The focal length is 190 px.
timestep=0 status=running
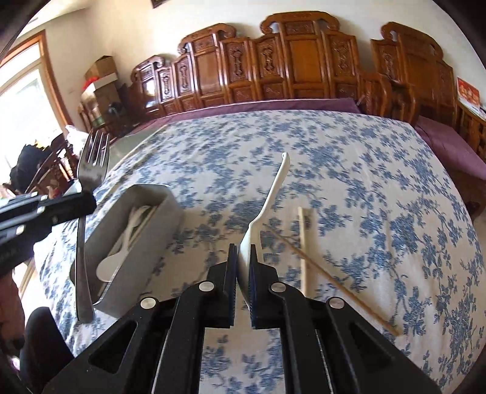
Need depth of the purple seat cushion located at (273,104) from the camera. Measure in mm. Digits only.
970
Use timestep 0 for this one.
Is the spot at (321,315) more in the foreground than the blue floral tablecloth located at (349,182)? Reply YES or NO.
YES
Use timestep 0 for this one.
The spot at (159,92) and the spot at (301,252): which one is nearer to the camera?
spot at (301,252)
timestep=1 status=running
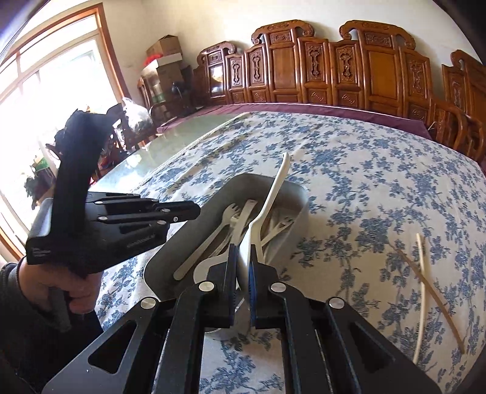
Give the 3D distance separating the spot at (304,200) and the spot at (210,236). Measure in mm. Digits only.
136
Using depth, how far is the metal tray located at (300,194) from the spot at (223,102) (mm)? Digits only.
1671
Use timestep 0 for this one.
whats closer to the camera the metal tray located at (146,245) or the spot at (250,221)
metal tray located at (146,245)
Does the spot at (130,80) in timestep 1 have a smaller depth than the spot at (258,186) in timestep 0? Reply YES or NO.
NO
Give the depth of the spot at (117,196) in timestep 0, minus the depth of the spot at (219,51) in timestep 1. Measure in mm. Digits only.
-889
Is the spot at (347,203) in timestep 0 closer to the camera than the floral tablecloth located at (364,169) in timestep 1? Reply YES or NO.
YES
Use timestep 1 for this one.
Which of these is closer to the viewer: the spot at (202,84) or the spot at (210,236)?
spot at (210,236)
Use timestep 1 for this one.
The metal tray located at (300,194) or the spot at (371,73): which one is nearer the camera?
metal tray located at (300,194)
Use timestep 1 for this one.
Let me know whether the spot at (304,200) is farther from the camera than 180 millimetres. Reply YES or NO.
YES
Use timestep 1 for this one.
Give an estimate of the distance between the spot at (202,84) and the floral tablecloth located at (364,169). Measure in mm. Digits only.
1896
